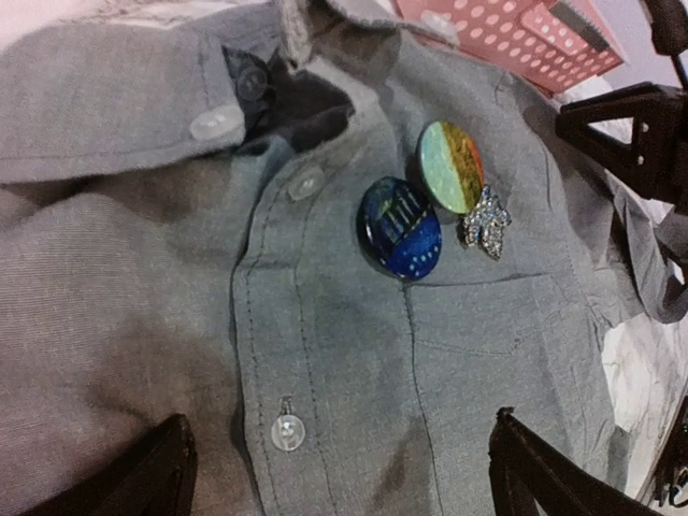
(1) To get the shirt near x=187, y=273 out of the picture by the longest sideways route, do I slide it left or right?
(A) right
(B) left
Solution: A
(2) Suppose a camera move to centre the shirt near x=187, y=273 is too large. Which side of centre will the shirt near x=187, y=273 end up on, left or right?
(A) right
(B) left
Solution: A
